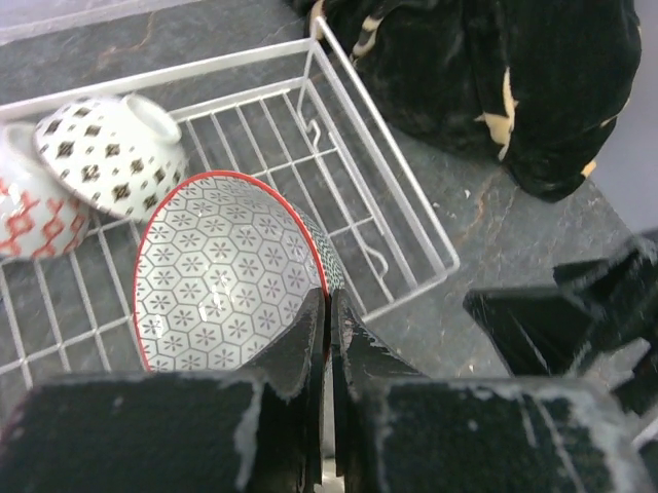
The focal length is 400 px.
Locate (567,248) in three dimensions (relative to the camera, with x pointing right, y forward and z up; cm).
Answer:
(28.6, 49.1, -0.3)

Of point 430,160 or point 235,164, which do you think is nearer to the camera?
point 235,164

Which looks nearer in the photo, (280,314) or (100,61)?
(280,314)

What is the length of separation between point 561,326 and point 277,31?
0.493 meters

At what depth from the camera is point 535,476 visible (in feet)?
0.095

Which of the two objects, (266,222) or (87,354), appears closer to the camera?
(266,222)

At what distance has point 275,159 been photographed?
45.3 centimetres

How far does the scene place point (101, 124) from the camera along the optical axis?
281 millimetres

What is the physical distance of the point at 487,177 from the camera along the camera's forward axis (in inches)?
19.85

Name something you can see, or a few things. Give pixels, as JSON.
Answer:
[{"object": "shallow white wire dish rack", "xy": [257, 128]}]

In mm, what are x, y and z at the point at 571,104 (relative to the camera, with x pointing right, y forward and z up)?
(226, 381, 136)

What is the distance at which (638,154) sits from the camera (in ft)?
1.656

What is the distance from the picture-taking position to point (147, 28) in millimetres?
480

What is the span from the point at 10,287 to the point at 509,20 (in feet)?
1.645

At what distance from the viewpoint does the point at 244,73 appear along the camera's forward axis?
0.485 m

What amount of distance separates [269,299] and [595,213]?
0.503 meters

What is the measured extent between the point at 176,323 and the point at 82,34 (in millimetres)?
446

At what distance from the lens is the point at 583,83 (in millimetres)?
373
